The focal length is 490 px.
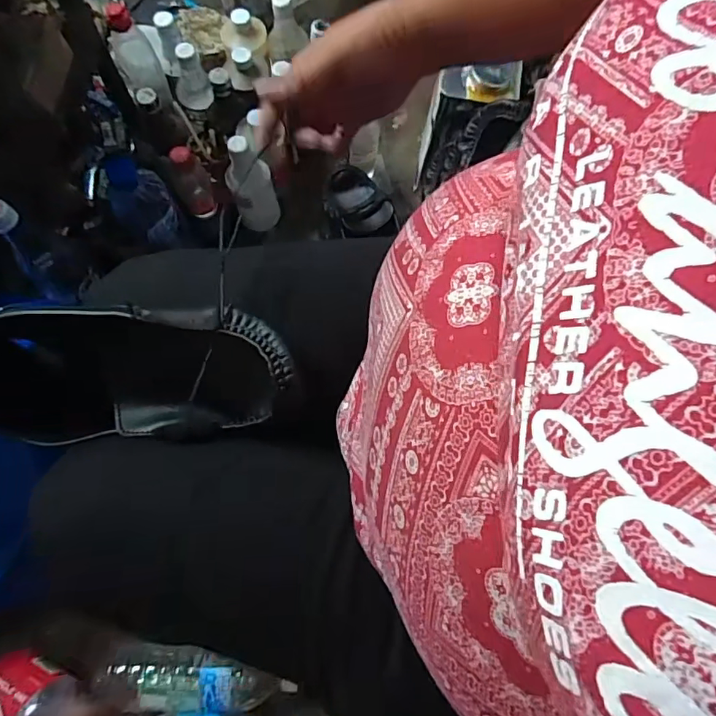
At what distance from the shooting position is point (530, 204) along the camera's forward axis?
0.16m

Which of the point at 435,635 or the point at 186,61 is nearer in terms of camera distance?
the point at 435,635

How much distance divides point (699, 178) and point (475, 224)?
0.11 m

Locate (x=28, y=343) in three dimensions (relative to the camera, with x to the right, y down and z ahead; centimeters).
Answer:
(-21.3, -0.9, 31.2)

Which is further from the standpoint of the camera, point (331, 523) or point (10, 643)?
point (10, 643)

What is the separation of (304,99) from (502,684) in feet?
1.22

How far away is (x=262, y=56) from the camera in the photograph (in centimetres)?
80.7

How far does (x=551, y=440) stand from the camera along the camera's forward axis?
0.14 m

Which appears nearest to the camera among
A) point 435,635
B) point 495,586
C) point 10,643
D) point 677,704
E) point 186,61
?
point 677,704

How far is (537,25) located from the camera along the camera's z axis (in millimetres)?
340

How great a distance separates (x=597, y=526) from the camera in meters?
0.12

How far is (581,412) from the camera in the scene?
5.19 inches

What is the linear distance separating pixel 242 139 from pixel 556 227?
2.102 ft

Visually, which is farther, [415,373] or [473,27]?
[473,27]

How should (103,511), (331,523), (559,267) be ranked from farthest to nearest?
(103,511) > (331,523) > (559,267)

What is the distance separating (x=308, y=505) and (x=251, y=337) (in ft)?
0.38

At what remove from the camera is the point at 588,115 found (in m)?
0.15

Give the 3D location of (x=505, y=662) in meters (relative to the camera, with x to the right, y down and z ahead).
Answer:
(0.057, 0.119, 0.188)

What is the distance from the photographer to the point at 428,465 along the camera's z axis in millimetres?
203

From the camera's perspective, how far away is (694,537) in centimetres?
10.8

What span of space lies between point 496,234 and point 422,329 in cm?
5.3

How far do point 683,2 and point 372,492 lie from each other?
206mm

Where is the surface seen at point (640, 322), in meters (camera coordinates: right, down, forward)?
(0.072, -0.009, 0.126)
